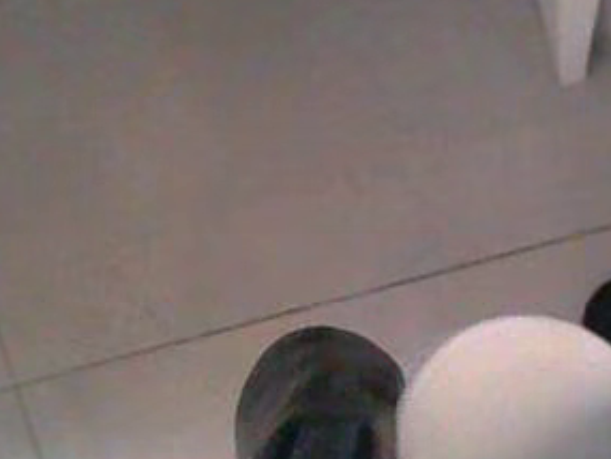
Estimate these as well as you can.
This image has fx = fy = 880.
Along the viewing direction, how far away is the point at x=69, y=312?
A. 730 mm
B. 477 mm
Answer: A
How far is the point at x=69, y=312 located from the point at x=582, y=3?
A. 498 mm
B. 160 mm
C. 282 mm
Answer: A
How far from the point at x=264, y=262 is the point at x=558, y=354?
A. 593 mm
B. 326 mm
Answer: A
Of the point at x=582, y=3 and the point at x=221, y=228, which one is farther from the camera?
A. the point at x=221, y=228
B. the point at x=582, y=3
Answer: A
How far apart are the point at x=597, y=95 and the point at x=309, y=282 in real space, point to point?
A. 143 mm
B. 440 mm
C. 251 mm
Answer: C
Range to the point at x=558, y=354?
A. 128 mm
B. 193 mm
C. 85 mm
Answer: C
